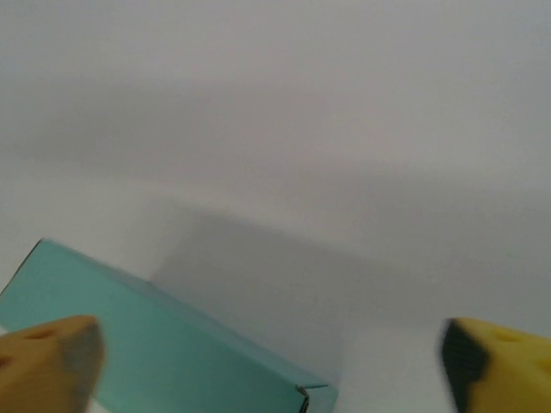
Prompt: Follow the gripper's pointing line: does it get within 1 inch of the teal box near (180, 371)? Answer yes or no.
Response: No

Prompt: After a 0.6 inches push forward along its pointing axis, is the end effector still shy of the teal box? Answer yes or no.
Response: Yes

